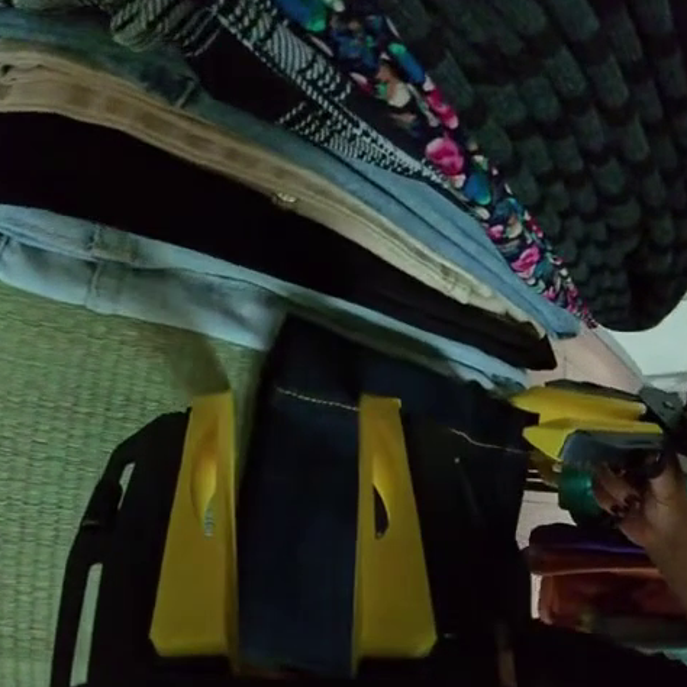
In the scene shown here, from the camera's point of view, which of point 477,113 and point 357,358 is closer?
point 477,113

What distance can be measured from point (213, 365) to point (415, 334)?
14.5 centimetres

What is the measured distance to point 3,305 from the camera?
171 millimetres

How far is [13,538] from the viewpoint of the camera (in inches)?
5.88

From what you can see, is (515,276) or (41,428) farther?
(515,276)

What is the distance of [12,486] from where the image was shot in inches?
6.15

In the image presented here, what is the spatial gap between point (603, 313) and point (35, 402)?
40.7 cm

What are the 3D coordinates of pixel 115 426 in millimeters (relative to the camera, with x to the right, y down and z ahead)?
(-124, 42, 196)

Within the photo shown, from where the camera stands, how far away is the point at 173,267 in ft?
0.697

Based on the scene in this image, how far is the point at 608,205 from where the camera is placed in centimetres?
19.0

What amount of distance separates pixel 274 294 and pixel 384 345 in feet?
0.294

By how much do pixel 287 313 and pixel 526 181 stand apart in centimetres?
15.6

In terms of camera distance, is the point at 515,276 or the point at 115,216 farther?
the point at 515,276

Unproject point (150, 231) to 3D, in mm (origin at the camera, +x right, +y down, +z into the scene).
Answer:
(-85, -54, 170)

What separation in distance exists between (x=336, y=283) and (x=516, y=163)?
114mm

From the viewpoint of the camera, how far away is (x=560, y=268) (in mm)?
251

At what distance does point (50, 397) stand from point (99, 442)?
0.120 feet

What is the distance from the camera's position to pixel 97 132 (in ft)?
0.460

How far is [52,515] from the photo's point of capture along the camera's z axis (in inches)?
6.50

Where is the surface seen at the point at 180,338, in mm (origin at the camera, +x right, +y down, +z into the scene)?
(-94, -5, 226)

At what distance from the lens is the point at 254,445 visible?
23.3 cm
